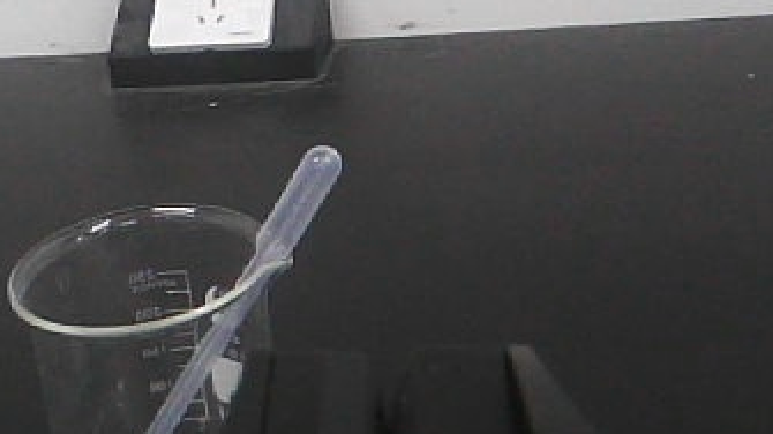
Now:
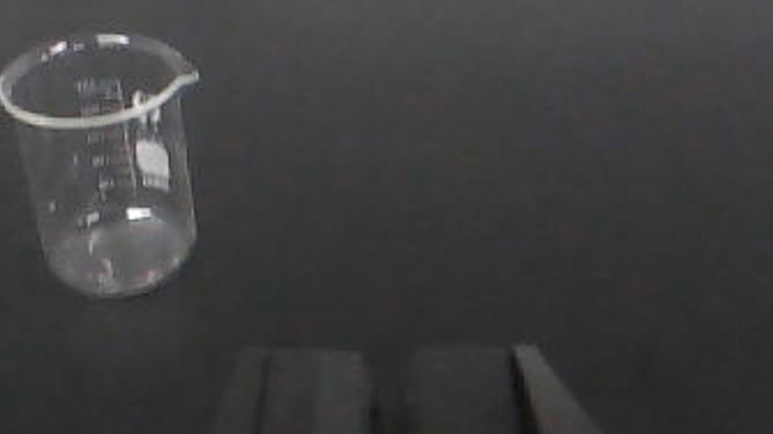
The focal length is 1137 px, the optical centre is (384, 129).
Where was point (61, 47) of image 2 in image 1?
[105, 225]
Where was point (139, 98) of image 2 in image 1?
[214, 293]
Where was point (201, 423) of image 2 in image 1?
out of view
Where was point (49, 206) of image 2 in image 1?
out of view
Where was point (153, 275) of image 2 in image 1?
out of view
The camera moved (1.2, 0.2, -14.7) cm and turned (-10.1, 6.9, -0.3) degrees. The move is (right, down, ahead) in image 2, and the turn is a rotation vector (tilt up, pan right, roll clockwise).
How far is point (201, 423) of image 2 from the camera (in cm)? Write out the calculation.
Same point in image 1: out of view, so can't triangulate
Depth by eye ≈ 42.4 cm
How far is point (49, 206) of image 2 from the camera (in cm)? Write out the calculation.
Same point in image 1: out of view, so can't triangulate
Depth by eye ≈ 46.1 cm
